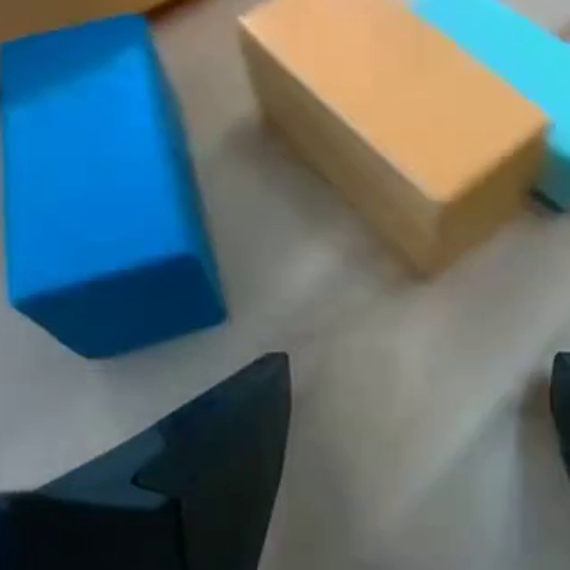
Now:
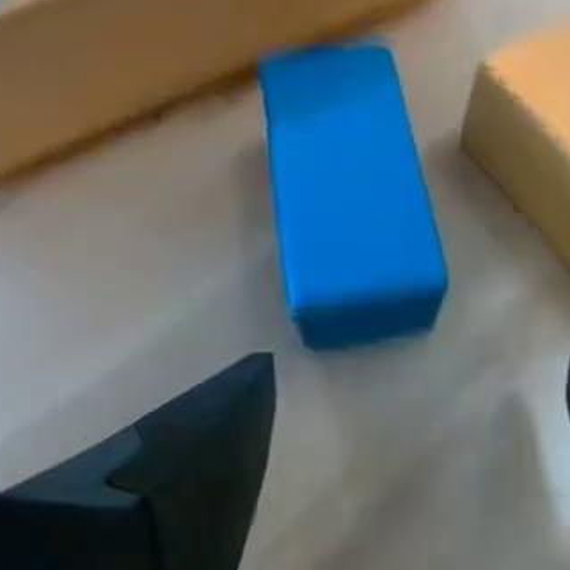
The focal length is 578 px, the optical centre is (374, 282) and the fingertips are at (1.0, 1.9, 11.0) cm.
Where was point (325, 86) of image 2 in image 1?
[65, 63]
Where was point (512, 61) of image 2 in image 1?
[269, 18]
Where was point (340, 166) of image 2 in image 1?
[75, 143]
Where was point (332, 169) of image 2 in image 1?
[67, 148]
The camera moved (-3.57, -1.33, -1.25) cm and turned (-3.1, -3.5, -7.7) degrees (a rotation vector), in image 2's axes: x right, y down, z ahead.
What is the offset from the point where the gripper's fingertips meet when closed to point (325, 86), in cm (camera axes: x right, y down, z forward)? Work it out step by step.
Same point in image 1: (65, 63)
Lens distortion: small
Corrected for the turn = (65, 63) rotated by (3.1, 3.5, 7.7) degrees = (136, -4)
Shift in x = 136 − 325 = -189 px
Pixels from centre = 136 − 374 = -238 px
Depth = (focal length × move right − pixels from centre × move ahead) / shift = (578 × (-3.57) − (-238) × (-1.25)) / (-189) = (-2063.46 − 297.5) / (-189) = -2360.96 / (-189) = 12.5 cm
Right of the camera = (x − centre x) × depth / focal length = (325 − 374) × 12.5 / 578 = -1.1 cm
Down from the camera = (y − centre y) × depth / focal length = (86 − 282) × 12.5 / 578 = -4.2 cm
From the fingertips = (right, down, depth) − fingertips = (-1.1, -4.2, 12.5) − (1.0, 1.9, 11.0) = (-2.1, -6.1, 1.5) cm
If I closed now, would that point be between the fingertips? no
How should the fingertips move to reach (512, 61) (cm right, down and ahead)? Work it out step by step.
Same point in image 1: (269, 18)
Lens distortion: small
Corrected for the turn = (269, 18) rotated by (3.1, 3.5, 7.7) degrees = (342, -28)
Shift in x = 342 − 512 = -170 px
Pixels from centre = 342 − 374 = -32 px
Depth = (focal length × move right − pixels from centre × move ahead) / shift = (578 × (-3.57) − (-32) × (-1.25)) / (-170) = (-2063.46 − 40) / (-170) = -2103.46 / (-170) = 12.4 cm
Right of the camera = (x − centre x) × depth / focal length = (512 − 374) × 12.4 / 578 = 3.0 cm
Down from the camera = (y − centre y) × depth / focal length = (61 − 282) × 12.4 / 578 = -4.7 cm
From the fingertips = (right, down, depth) − fingertips = (3.0, -4.7, 12.4) − (1.0, 1.9, 11.0) = (2.0, -6.6, 1.4) cm
If I closed now, would that point be between the fingertips? no
